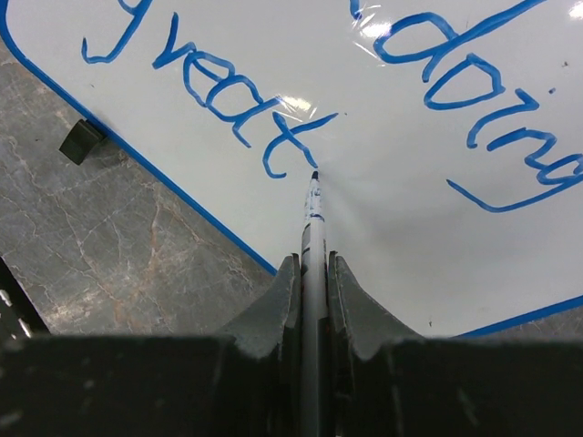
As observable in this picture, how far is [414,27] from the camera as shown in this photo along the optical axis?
5.42 inches

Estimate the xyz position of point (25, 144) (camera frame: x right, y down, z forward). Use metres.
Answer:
(-0.154, -0.043, 0.239)

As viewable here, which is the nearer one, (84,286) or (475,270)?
(475,270)

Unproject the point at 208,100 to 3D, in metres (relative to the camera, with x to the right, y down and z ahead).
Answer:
(-0.039, -0.055, 0.188)

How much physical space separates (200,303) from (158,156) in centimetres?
10.3

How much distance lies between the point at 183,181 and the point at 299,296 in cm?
14.6

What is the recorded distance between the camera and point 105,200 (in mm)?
250

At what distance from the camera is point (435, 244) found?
192 millimetres

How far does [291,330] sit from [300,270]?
0.147 feet

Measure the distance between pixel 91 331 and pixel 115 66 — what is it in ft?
0.542

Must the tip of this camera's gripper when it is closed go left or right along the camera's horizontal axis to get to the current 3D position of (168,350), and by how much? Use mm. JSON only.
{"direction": "left", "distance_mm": 20}

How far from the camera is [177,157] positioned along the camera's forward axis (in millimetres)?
216

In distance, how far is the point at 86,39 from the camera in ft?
0.625

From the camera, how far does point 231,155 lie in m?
0.203

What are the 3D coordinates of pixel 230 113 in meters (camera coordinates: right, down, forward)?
(-0.028, -0.049, 0.188)

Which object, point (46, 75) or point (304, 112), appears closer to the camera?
point (304, 112)

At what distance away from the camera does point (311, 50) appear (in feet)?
0.511

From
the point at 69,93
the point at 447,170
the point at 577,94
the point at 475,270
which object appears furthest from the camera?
the point at 69,93

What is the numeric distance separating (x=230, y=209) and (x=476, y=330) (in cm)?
15.9

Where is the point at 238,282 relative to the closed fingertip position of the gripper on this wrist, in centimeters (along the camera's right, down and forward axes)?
(-4.5, 2.6, 12.1)

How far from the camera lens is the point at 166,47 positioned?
178mm

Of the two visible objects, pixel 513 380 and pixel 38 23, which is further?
pixel 38 23

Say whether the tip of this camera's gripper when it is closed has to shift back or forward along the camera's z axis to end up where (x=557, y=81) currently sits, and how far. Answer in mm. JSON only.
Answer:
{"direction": "back", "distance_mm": 18}

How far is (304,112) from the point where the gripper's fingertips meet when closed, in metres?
0.069

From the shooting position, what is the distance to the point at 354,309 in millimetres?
90

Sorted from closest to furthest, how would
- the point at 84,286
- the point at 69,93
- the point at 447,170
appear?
1. the point at 447,170
2. the point at 69,93
3. the point at 84,286

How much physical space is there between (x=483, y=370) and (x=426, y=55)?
0.137 meters
